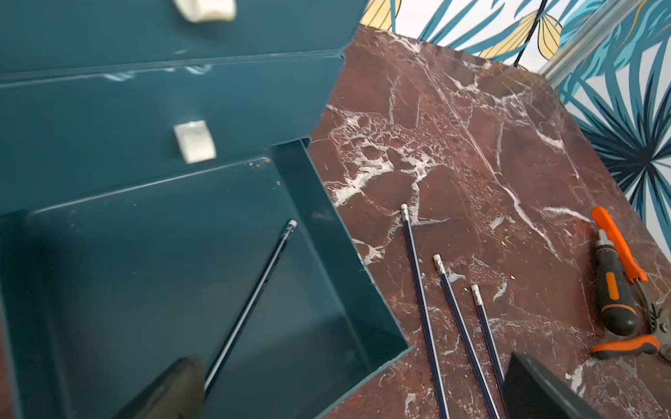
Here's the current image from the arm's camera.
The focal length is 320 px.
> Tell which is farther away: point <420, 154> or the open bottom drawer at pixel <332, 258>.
Between point <420, 154> and the open bottom drawer at pixel <332, 258>, the greater distance from the camera belongs to point <420, 154>.
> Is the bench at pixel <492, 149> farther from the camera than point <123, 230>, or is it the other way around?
Of the bench at pixel <492, 149> and point <123, 230>, the camera is farther from the bench at pixel <492, 149>.
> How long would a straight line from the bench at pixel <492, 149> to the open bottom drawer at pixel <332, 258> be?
The distance from the bench at pixel <492, 149> to the open bottom drawer at pixel <332, 258> is 13.4 inches.
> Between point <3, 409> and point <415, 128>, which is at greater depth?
Between point <3, 409> and point <415, 128>, the greater distance from the camera belongs to point <415, 128>.
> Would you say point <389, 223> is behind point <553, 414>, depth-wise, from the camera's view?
Yes.
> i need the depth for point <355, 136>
Point <355, 136> has a depth from the camera of 15.1 inches.
